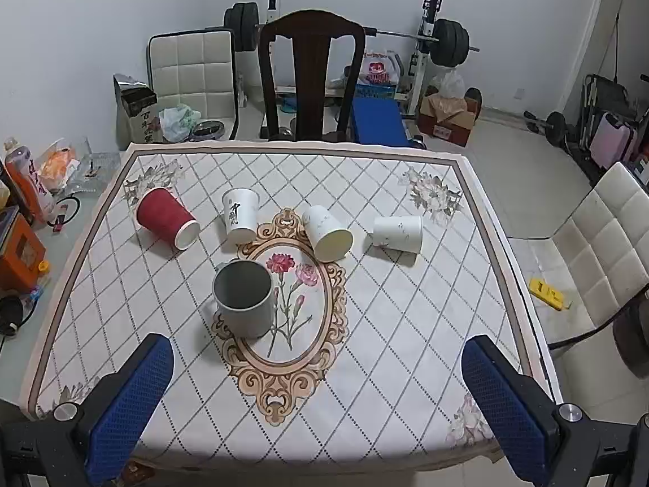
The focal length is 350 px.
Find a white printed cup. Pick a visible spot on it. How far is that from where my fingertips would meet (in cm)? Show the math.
Where the fingertips would meet: pixel (319, 333), depth ≈ 12.9 cm
White printed cup: pixel (330, 239), depth ≈ 58.2 cm
Ahead = object depth − fingertip depth = 58.2 − 12.9 = 45.3 cm
Right of the fingertips ≈ 2.2 cm
Down from the fingertips ≈ -3.3 cm
Distance = √(ahead² + right² + down²) = √(45.3² + 2.2² + (-3.3)²) = 45.5 cm
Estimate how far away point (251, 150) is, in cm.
82.7
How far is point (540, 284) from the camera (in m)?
0.959
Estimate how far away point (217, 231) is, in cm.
65.0
